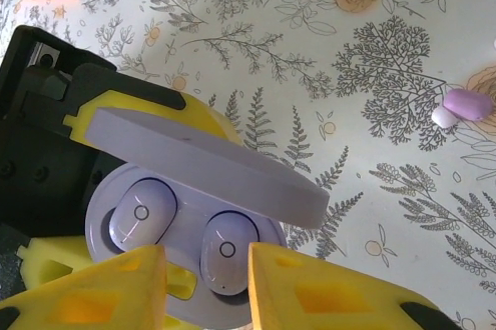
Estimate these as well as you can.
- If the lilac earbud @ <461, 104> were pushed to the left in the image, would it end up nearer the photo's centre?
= yes
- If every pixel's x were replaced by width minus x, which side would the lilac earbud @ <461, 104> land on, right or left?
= left
